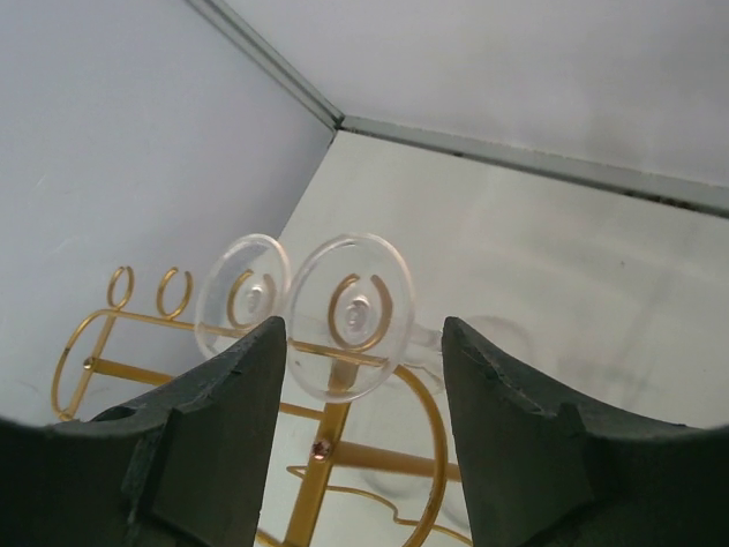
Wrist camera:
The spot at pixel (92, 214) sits 25.2 inches from the camera.
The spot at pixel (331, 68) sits 25.6 inches from the camera.
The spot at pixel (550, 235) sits 19.8 inches from the camera.
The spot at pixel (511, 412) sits 3.1 inches from the camera.
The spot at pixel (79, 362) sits 27.7 inches from the camera.
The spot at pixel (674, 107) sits 14.3 inches from the camera.
